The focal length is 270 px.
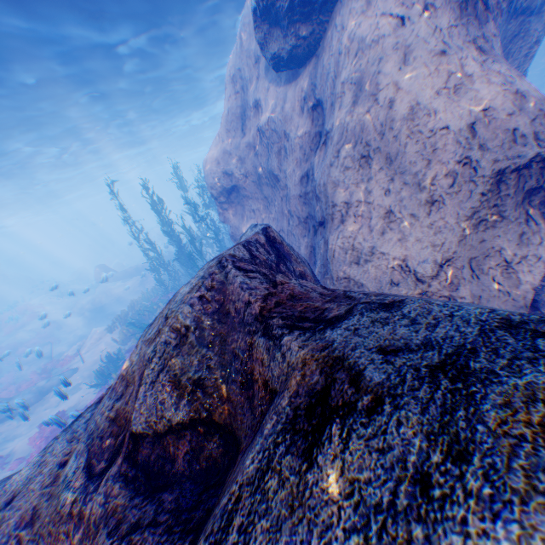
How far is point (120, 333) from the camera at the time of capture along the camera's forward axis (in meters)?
16.4

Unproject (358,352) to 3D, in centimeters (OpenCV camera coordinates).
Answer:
(50, 46, 157)

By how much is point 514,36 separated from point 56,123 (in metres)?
21.1

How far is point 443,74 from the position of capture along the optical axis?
14.0ft

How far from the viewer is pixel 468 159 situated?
4.09 m

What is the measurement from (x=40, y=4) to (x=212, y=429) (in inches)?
494

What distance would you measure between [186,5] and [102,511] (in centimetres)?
1522

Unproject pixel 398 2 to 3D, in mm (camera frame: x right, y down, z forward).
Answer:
(2155, -4639, 4676)

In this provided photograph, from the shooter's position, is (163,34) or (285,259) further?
(163,34)

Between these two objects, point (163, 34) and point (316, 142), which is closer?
point (316, 142)

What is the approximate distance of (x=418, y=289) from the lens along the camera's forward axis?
455 centimetres

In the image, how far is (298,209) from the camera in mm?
7734

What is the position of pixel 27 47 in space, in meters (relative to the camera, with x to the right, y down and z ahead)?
(-8.45, -7.77, 9.41)

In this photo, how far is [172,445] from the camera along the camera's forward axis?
2.29 metres

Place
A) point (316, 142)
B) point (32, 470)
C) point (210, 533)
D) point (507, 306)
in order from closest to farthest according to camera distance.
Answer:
point (210, 533)
point (32, 470)
point (507, 306)
point (316, 142)

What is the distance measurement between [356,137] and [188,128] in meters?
32.0

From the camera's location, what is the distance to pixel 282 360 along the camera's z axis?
1.89 meters

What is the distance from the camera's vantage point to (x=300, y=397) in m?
1.50

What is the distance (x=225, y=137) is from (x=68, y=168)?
25.1 m

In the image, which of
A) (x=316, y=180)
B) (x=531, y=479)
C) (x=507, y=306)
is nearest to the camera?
(x=531, y=479)

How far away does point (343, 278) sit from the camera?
5238 millimetres

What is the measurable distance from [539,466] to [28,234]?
4017 inches

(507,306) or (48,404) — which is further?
(48,404)
